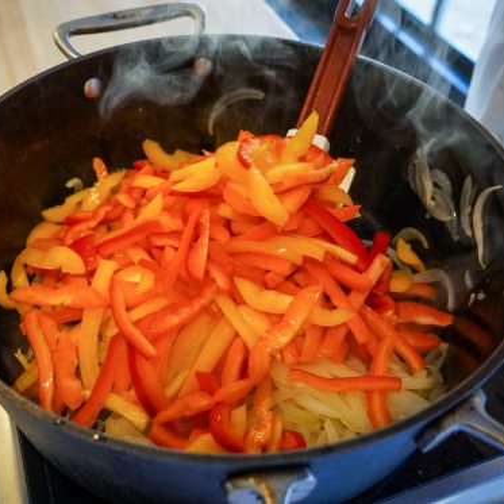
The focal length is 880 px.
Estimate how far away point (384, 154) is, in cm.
55.1
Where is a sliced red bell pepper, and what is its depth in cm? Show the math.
Position in the image: (41, 357)
Endpoints: (30, 311), (52, 410)
Size in pixels = sqrt((52 - 30)**2 + (410 - 311)**2) = 101 px
Physical size ~ 5.3 cm
Distance from the camera = focal length * physical size / size in pixels = 880 * 5.3 / 101 = 46.2 cm
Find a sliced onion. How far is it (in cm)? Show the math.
Position in the image: (481, 220)
Endpoints: (481, 266), (484, 189)
Size in pixels = sqrt((484 - 481)**2 + (266 - 189)**2) = 77 px
Physical size ~ 4.3 cm
Distance from the camera = focal length * physical size / size in pixels = 880 * 4.3 / 77 = 49.1 cm
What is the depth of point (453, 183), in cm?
51.3
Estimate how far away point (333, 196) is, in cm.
49.6
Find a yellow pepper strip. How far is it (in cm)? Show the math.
Position in the image: (93, 326)
Endpoints: (84, 387), (104, 260)
Size in pixels = sqrt((104 - 84)**2 + (387 - 260)**2) = 129 px
Physical size ~ 6.8 cm
Distance from the camera = focal length * physical size / size in pixels = 880 * 6.8 / 129 = 46.4 cm
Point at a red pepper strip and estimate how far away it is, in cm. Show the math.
Position in the image: (346, 381)
Endpoints: (287, 377), (400, 385)
Size in pixels = sqrt((400 - 287)**2 + (385 - 377)**2) = 113 px
Physical size ~ 5.6 cm
Distance from the camera = focal length * physical size / size in pixels = 880 * 5.6 / 113 = 43.6 cm
